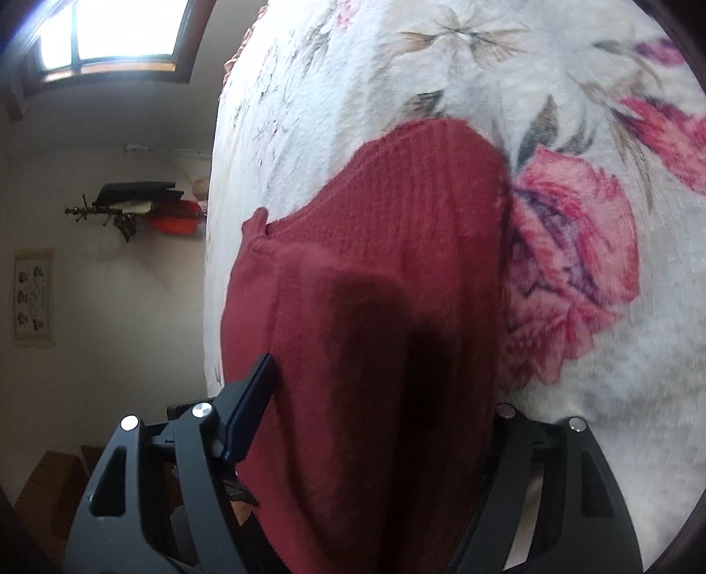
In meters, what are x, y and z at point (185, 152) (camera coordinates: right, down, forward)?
(-1.693, -1.394, 2.090)

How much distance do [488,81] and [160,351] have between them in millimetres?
2692

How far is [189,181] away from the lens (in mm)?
2145

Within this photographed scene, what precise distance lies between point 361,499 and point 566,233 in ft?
0.341

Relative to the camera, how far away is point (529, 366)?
2.64 inches

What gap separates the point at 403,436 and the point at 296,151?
0.273 m

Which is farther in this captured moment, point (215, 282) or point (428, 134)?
point (215, 282)

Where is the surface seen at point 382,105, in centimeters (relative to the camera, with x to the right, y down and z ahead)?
(1.6, -10.8, 13.1)

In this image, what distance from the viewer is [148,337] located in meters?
1.907

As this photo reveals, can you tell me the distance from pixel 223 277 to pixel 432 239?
1.852 feet

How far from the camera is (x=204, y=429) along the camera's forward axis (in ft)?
0.219

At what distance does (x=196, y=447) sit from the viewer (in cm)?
5.5

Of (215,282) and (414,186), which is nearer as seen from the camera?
(414,186)

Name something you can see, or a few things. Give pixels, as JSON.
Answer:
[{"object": "floral bedspread", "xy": [508, 66]}]

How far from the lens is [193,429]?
6.3cm

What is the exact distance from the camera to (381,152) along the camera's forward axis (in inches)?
4.38

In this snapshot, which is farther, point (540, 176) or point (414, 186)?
point (414, 186)

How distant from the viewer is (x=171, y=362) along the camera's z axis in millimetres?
2020
